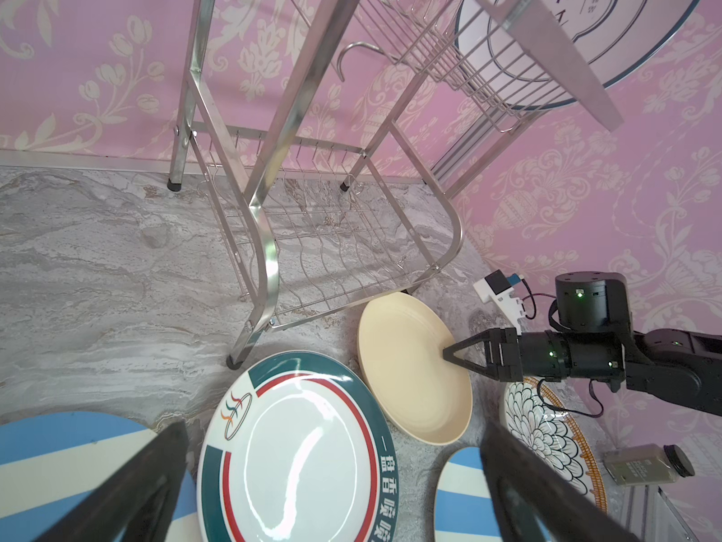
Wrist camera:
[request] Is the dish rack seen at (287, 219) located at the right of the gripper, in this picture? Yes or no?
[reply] no
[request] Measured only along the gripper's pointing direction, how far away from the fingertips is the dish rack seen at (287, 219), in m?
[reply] 0.394 m ahead.
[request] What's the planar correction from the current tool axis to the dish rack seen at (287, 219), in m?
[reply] The sideways and vertical offset from the gripper's axis to the dish rack seen at (287, 219) is 0.067 m to the left and 0.064 m down.
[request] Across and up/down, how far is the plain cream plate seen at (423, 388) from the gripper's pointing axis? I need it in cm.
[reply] It's 13.1 cm to the right and 25.2 cm down.
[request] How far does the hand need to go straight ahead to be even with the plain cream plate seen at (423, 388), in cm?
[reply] 25.1 cm more.
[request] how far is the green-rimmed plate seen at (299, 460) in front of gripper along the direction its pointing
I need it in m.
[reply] That'd be 0.126 m.
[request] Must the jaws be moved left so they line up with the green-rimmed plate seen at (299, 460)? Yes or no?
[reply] yes
